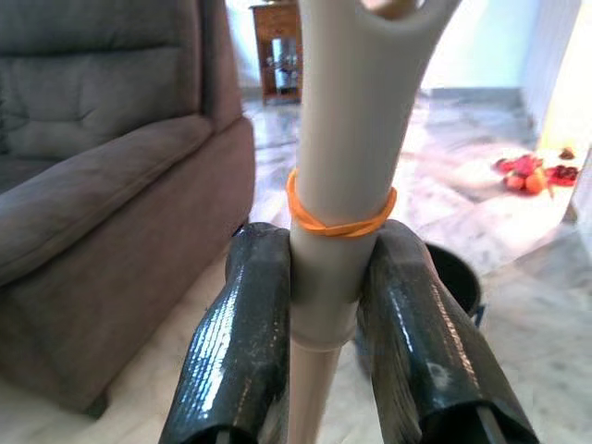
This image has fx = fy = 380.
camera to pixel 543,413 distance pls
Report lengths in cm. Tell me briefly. Roughly 84.1 cm.
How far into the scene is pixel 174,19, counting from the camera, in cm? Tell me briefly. The depth is 93.9 cm.
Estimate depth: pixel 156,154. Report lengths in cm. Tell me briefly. Looks like 88.8 cm.
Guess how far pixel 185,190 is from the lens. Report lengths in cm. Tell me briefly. 97.5 cm.
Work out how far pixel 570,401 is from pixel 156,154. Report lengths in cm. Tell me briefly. Best guess: 110.7 cm.
